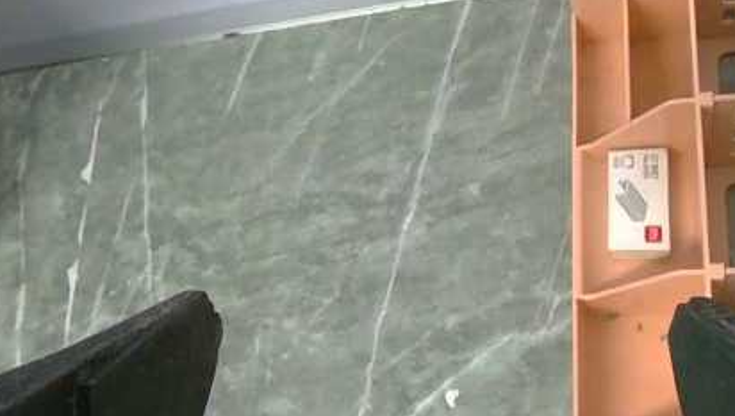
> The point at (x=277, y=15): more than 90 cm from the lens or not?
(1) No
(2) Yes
1
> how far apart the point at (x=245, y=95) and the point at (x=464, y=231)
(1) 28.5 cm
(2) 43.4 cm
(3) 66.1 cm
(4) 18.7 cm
4
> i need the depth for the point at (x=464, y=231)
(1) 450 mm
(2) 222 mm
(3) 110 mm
1
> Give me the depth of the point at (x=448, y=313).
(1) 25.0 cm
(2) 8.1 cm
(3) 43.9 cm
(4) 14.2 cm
3
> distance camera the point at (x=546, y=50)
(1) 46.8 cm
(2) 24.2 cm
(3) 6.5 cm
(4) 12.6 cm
1
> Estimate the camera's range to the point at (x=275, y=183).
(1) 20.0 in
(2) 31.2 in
1
